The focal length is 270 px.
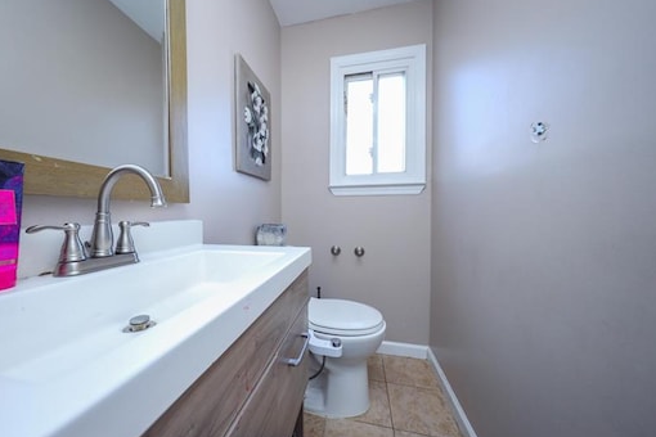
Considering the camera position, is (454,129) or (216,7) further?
(454,129)

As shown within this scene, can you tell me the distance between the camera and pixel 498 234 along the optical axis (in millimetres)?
991

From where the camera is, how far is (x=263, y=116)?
1494mm

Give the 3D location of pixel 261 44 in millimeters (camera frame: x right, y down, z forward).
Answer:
(-397, -1000, 1538)

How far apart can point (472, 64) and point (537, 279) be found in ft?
2.98

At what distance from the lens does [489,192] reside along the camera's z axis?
1.06m

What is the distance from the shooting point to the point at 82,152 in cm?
57

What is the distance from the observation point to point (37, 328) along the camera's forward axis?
39 centimetres

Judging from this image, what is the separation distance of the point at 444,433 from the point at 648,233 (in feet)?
3.63

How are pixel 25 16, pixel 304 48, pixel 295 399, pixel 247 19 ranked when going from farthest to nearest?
pixel 304 48
pixel 247 19
pixel 295 399
pixel 25 16

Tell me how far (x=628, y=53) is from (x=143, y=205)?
1134mm

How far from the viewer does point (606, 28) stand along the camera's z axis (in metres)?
0.61

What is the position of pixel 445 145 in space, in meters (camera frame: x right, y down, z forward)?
(0.61, -0.39, 1.53)

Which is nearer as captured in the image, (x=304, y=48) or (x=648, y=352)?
(x=648, y=352)

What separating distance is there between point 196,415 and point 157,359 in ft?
0.42

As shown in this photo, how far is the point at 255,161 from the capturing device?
4.60ft

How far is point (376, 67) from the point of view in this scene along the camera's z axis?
1800 mm

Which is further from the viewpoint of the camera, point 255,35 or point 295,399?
point 255,35

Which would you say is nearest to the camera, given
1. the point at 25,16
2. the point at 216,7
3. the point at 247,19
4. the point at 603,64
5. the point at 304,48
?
the point at 25,16

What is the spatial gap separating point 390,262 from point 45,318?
1.64 metres

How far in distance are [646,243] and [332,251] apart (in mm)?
1427

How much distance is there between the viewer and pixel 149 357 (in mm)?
230

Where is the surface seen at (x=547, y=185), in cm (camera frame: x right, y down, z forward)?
(56, -8, 77)
